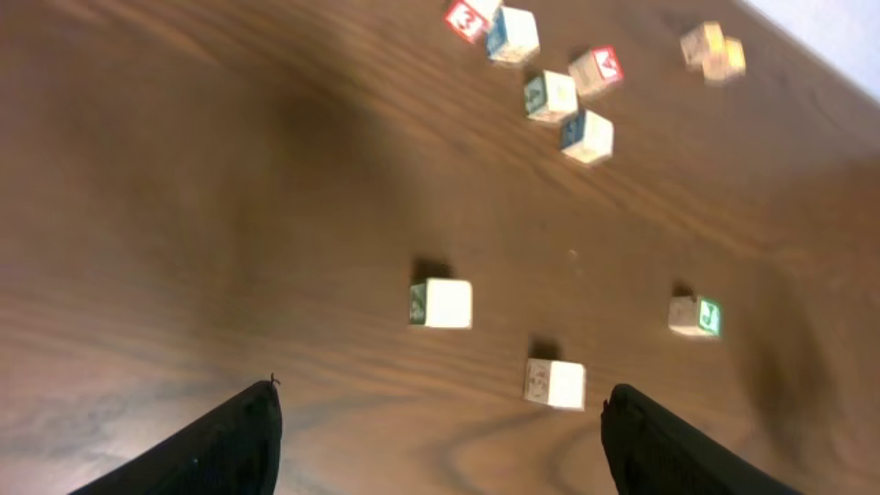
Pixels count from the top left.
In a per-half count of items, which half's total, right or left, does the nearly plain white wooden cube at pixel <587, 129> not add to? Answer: left
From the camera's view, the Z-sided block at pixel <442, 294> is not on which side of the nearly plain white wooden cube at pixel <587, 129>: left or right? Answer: right
